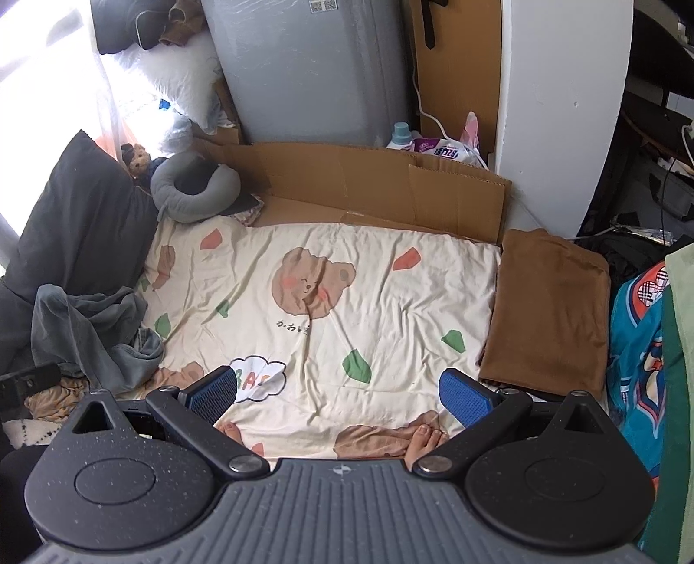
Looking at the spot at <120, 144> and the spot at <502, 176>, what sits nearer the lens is the spot at <502, 176>.
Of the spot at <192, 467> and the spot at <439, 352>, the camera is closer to the spot at <192, 467>.
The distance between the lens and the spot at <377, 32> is 60.4 cm.
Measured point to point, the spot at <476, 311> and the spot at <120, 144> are 117.5 cm apart.
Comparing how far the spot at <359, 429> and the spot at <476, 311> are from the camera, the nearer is the spot at <359, 429>.
